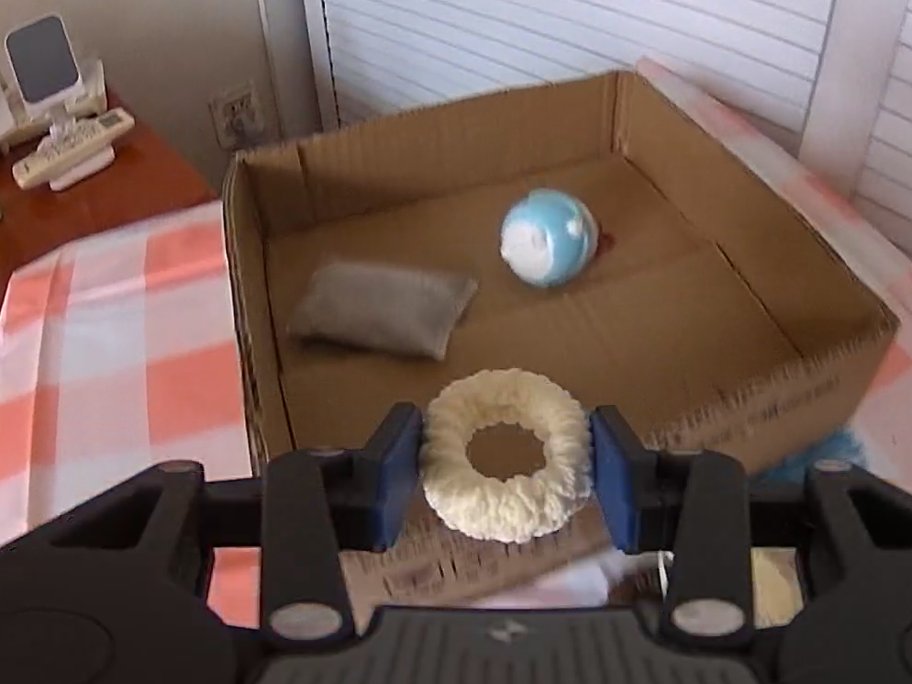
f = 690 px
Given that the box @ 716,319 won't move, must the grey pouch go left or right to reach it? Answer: Right
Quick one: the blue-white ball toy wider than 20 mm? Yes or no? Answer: Yes
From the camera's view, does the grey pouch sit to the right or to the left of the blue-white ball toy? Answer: Left
